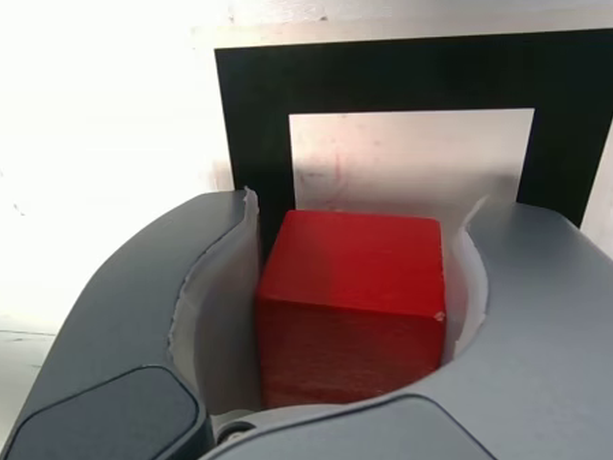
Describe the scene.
A red cube sits between the two grey fingers of a gripper. Behind it is a pale, slightly marked surface with a thick black rectangular outline on it. Bright light washes out the left side of the view.
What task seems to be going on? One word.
Grasping
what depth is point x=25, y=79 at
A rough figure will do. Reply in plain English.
Point x=25, y=79 is at a depth of 6 inches.
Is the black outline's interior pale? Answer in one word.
Yes
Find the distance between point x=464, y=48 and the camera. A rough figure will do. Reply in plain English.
The camera's distance to point x=464, y=48 comes out to 5 inches.
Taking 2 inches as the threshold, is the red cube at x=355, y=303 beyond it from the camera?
Yes
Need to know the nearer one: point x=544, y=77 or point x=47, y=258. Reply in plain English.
Depth-wise, of point x=544, y=77 and point x=47, y=258, the nearer is point x=544, y=77.
